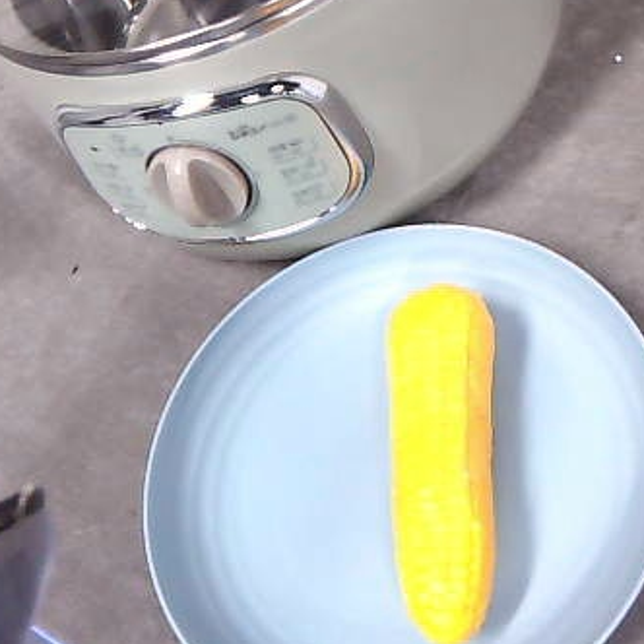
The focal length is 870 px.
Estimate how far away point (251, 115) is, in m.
0.313
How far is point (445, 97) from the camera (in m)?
0.338
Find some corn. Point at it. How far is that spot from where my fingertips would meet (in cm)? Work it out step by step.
Where the fingertips would meet: at (360, 511), depth: about 13.4 cm
Corn: at (443, 340), depth: about 32.0 cm
Forward = object depth - fingertip depth = 32.0 - 13.4 = 18.6 cm
Right of the fingertips: about 3.0 cm
Down from the fingertips: about -2.7 cm
Straight-line distance = sqrt(forward^2 + right^2 + down^2) = sqrt(18.6^2 + 3.0^2 + (-2.7)^2) = 19.0 cm
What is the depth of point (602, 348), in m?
0.330
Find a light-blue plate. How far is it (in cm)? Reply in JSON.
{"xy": [264, 511], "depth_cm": 35.0}
